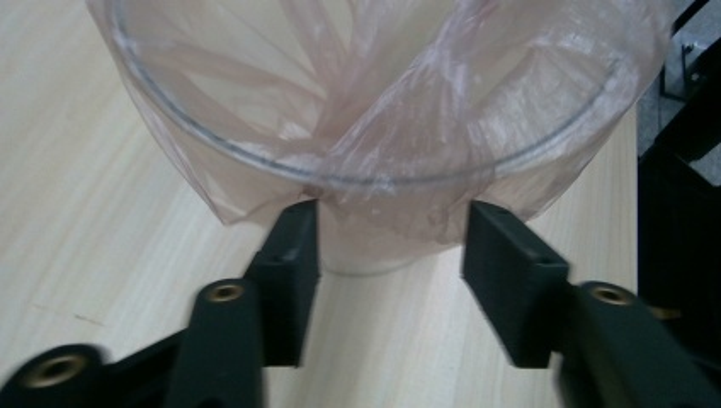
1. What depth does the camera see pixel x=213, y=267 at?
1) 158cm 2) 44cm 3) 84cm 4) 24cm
4)
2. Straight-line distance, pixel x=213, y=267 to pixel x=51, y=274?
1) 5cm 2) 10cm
2)
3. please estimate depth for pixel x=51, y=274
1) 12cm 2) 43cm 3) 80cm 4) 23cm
4)
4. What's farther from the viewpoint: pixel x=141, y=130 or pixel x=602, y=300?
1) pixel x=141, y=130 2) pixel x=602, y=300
1)
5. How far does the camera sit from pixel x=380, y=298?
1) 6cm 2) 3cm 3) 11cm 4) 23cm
4)
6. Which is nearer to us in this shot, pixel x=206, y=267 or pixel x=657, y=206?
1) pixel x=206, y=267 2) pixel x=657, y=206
1)
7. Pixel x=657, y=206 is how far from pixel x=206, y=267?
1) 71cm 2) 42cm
2)
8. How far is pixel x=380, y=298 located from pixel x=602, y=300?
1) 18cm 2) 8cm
1)
